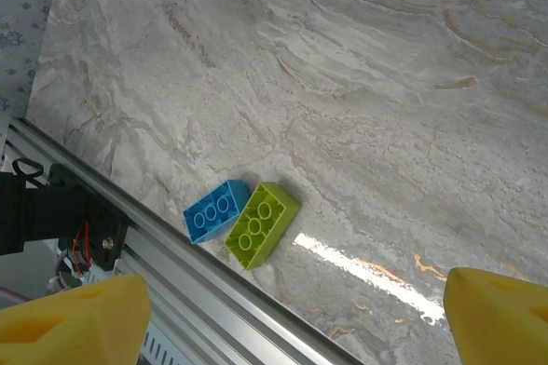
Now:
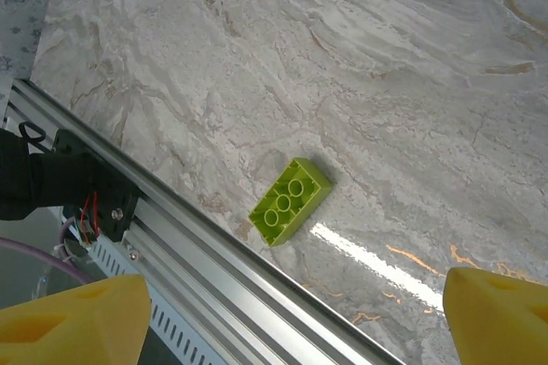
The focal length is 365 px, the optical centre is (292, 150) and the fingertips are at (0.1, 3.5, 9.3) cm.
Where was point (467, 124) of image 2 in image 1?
[421, 137]
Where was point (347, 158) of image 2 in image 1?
[316, 176]
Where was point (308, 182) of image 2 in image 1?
[275, 205]
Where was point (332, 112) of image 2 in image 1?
[300, 133]
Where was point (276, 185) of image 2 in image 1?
[247, 210]
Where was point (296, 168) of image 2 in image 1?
[263, 192]
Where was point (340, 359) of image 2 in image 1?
out of view
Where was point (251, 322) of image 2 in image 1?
[237, 344]
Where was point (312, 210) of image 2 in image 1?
[284, 229]
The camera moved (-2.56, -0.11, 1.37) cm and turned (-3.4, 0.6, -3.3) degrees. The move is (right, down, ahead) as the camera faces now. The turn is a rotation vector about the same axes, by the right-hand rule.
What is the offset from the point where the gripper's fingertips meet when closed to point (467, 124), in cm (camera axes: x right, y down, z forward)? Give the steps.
In image 1: (421, 137)
Lens distortion: small
Without the rotation = (421, 137) rotated by (3.4, -0.6, 3.3) degrees = (418, 123)
Parallax in x = 418 - 467 = -49 px
Pixels from centre = 418 - 292 = 126 px
Depth = (focal length * move right - pixels from centre * move ahead) / parallax = (365 * (-2.56) - 126 * 1.37) / (-49) = (-934.4 - 172.62) / (-49) = -1107.02 / (-49) = 22.6 cm
Right of the camera = (x - centre x) * depth / focal length = (467 - 292) * 22.6 / 365 = 10.8 cm
Down from the camera = (y - centre y) * depth / focal length = (124 - 150) * 22.6 / 365 = -1.6 cm
From the fingertips = (right, down, depth) - fingertips = (10.8, -1.6, 22.6) - (0.1, 3.5, 9.3) = (10.7, -5.1, 13.3) cm
Between the fingers? no
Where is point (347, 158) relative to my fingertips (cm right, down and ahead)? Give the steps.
In image 1: (316, 176)
Lens distortion: small
Without the rotation = (316, 176) rotated by (3.4, -0.6, 3.3) degrees = (311, 156)
Parallax in x = 311 - 347 = -36 px
Pixels from centre = 311 - 292 = 19 px
Depth = (focal length * move right - pixels from centre * move ahead) / parallax = (365 * (-2.56) - 19 * 1.37) / (-36) = (-934.4 - 26.03) / (-36) = -960.43 / (-36) = 26.7 cm
Right of the camera = (x - centre x) * depth / focal length = (347 - 292) * 26.7 / 365 = 4.0 cm
Down from the camera = (y - centre y) * depth / focal length = (158 - 150) * 26.7 / 365 = 0.6 cm
From the fingertips = (right, down, depth) - fingertips = (4.0, 0.6, 26.7) - (0.1, 3.5, 9.3) = (3.9, -2.9, 17.4) cm
Between the fingers? no
